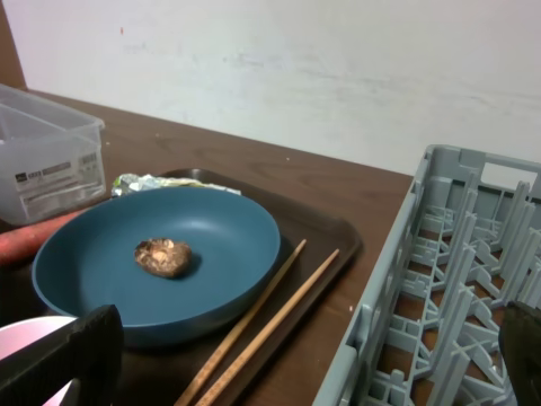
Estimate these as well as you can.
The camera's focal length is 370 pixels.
For the next grasp on the carrot at (14, 246), shift left or shift right?
A. left B. right
Answer:
A. left
For the next grasp on the bowl at (88, 275), shift left or shift right?
A. right B. left
Answer:
B. left
How far does the hand have to reach forward to get level with the bowl at (88, 275)?
A. 954 millimetres B. 93 millimetres C. 438 millimetres D. 202 millimetres
Answer:
D. 202 millimetres
How far is the carrot at (14, 246) in front of your fingers, counting only the direction they point?
A. 220 millimetres B. 375 millimetres
Answer:
A. 220 millimetres
